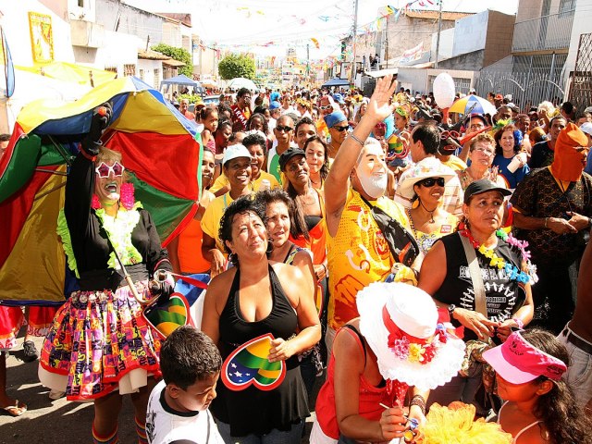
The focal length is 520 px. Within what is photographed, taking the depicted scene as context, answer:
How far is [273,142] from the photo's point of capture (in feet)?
26.3

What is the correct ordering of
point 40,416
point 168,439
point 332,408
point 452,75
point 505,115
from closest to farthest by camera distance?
point 168,439
point 332,408
point 40,416
point 505,115
point 452,75

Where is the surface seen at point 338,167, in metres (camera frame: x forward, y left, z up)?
(2.99, -0.24, 0.31)

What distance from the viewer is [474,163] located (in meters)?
4.89

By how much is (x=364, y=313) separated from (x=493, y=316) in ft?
3.82

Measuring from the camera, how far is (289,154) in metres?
4.13

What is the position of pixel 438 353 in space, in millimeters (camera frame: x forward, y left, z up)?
(2049, -566, -522)

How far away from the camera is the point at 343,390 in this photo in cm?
212

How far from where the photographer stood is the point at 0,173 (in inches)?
117

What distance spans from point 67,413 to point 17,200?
1815mm

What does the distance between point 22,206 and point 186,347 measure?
5.76ft

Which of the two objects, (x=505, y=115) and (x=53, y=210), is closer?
(x=53, y=210)

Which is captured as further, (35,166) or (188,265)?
(188,265)

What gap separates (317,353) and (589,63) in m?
14.6

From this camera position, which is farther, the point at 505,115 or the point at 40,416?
the point at 505,115

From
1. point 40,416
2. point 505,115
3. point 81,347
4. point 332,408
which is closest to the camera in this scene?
point 332,408

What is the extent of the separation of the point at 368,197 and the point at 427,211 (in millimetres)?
704

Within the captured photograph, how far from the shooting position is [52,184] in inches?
126

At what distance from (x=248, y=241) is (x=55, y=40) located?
1453 cm

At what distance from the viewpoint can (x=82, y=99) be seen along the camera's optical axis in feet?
10.1

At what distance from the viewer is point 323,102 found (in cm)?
984

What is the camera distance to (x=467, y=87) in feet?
70.7

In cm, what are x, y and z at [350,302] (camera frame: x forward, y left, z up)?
(322, -34, -50)
